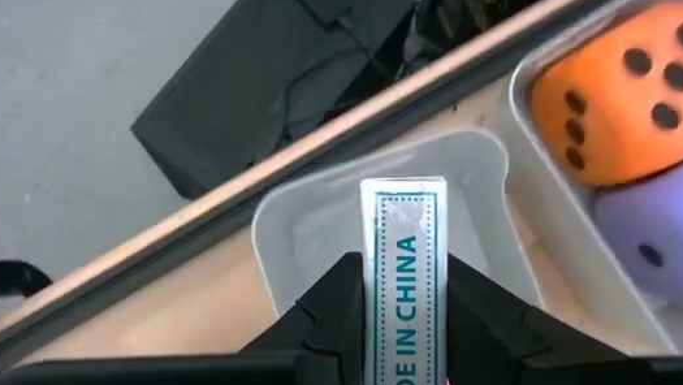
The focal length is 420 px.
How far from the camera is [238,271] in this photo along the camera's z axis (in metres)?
0.287

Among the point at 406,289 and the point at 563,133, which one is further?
the point at 563,133

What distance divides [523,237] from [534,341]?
24.8 cm

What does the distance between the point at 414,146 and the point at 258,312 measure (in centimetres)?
15.5

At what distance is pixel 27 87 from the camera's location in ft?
3.730

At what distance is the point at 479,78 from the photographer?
290 mm

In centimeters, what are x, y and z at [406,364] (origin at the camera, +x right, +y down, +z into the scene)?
(1.3, 3.5, 8.5)

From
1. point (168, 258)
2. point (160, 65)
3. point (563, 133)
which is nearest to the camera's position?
point (563, 133)

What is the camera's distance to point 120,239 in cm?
108.7

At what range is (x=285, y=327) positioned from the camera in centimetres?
6.8

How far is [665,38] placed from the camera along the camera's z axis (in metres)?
0.215

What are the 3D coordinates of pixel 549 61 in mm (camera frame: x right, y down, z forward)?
(120, -75, 236)

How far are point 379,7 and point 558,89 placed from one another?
49.9 centimetres

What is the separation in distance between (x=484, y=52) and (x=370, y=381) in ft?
0.854

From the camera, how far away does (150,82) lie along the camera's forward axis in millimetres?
1131

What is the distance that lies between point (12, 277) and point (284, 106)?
1.328 ft

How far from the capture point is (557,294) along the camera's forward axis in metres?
0.281

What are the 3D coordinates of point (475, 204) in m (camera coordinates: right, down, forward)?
(0.086, 0.008, 0.267)

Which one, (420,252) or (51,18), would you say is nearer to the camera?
(420,252)

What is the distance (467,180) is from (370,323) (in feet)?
0.651

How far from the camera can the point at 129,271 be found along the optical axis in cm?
27.9

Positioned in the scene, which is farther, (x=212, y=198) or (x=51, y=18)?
(x=51, y=18)

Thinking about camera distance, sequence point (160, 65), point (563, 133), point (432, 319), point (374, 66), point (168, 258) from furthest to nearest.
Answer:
point (160, 65), point (374, 66), point (168, 258), point (563, 133), point (432, 319)
